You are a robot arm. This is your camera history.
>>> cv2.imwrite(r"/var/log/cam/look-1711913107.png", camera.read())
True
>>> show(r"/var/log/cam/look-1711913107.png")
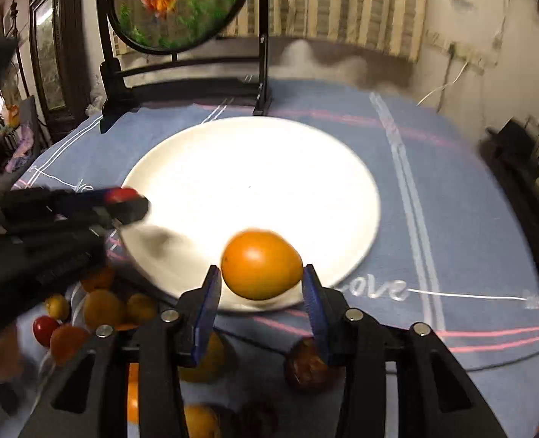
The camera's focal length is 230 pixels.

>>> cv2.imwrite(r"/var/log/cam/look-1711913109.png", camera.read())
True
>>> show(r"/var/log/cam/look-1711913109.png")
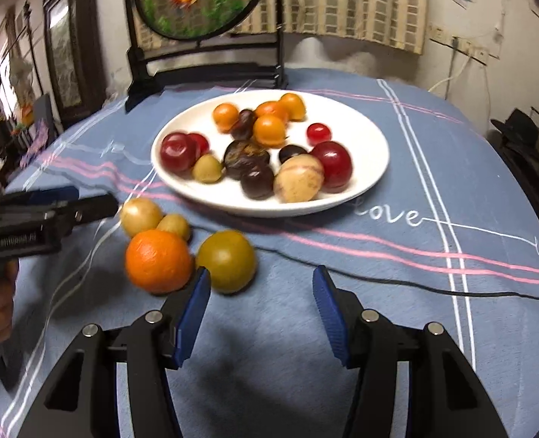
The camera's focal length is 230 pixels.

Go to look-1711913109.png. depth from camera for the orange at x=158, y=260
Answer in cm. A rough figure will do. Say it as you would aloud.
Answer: twelve centimetres
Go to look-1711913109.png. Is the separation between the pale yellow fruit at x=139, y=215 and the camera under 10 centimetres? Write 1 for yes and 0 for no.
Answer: 0
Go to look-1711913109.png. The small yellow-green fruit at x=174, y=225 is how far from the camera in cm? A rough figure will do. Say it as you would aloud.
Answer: sixteen centimetres
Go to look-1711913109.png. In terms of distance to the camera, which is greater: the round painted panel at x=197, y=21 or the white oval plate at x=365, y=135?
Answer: the round painted panel
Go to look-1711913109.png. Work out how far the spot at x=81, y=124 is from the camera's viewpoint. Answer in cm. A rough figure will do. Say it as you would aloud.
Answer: thirty-seven centimetres
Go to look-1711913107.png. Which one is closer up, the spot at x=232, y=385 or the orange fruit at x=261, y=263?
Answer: the orange fruit at x=261, y=263
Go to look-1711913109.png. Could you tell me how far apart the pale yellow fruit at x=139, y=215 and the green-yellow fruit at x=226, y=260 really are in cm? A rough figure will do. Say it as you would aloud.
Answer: eight centimetres
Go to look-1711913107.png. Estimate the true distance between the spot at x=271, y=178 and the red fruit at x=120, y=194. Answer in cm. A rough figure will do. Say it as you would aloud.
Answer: sixteen centimetres
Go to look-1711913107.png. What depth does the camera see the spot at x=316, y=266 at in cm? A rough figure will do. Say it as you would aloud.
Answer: eighteen centimetres
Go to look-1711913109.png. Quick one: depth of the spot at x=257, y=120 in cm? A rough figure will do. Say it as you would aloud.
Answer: twenty-four centimetres
